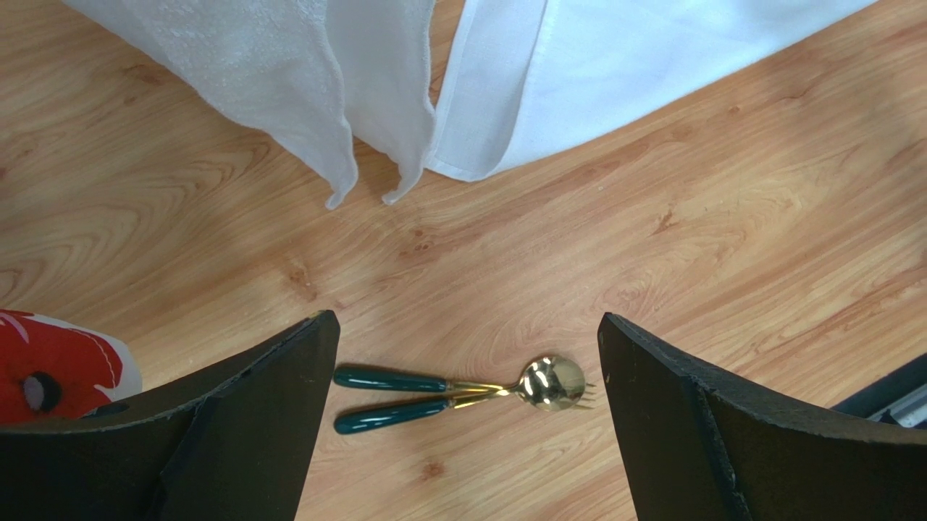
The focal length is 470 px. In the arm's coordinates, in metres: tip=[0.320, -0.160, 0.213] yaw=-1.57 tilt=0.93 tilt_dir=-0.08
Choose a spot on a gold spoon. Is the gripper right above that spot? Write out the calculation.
Gold spoon: pixel (552, 384)
Where the gripper would land: (440, 302)
Error right in the picture ≈ 0.086 m
Error up in the picture ≈ -0.062 m
Picture right, in the arm's axes = (cos(yaw), sin(yaw)) = (cos(-1.57), sin(-1.57)) = (0.001, -1.000)
Picture up, in the arm's axes = (-sin(yaw), cos(yaw)) = (1.000, 0.001)
Move = error right · picture right + error up · picture up = 0.086 · (0.001, -1.000) + (-0.062) · (1.000, 0.001) = (-0.062, -0.086) m
Target = tip + move = (0.320, -0.160) + (-0.062, -0.086) = (0.258, -0.246) m
Distance to move = √((-0.062)² + (-0.086)²) = 0.106 m
Lined up (within 0.02 m)? 0.106 ≥ 0.02, so no
